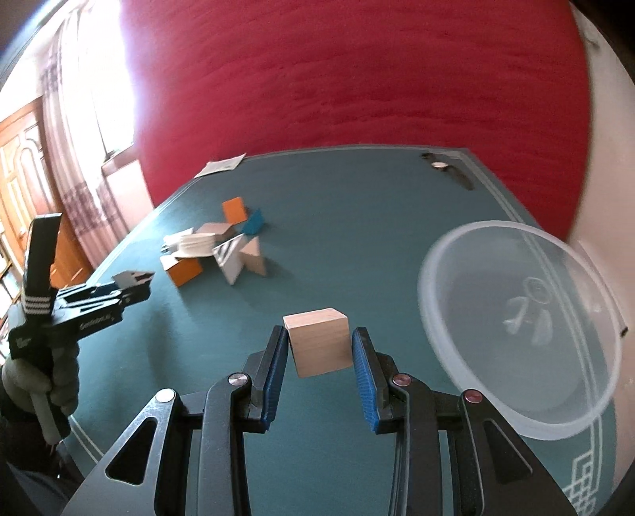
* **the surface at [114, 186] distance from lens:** 54.5 in
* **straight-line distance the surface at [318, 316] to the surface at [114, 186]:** 86.2 in
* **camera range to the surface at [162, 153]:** 28.9 in
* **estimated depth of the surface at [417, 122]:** 20.4 in
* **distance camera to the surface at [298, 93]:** 21.3 in
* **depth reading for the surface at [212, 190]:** 19.8 in
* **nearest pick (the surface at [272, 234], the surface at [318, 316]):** the surface at [318, 316]
